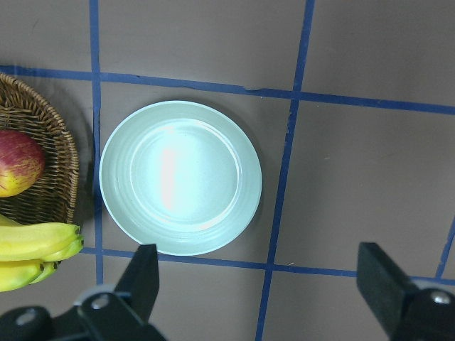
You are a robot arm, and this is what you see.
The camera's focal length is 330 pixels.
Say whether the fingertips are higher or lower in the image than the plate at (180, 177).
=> lower
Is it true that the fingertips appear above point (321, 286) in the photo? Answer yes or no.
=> yes
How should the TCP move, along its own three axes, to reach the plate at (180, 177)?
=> left: 84 millimetres / down: 27 millimetres / forward: 262 millimetres
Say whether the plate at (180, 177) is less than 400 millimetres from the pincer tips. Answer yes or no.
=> yes
